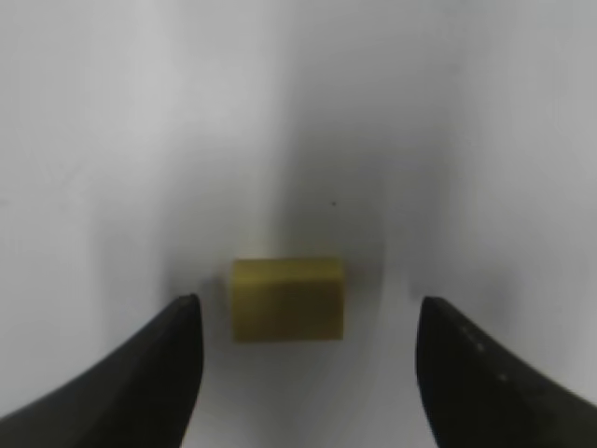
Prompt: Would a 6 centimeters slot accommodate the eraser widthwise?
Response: Yes.

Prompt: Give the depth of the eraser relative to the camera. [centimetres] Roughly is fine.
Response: Maybe 13 centimeters.

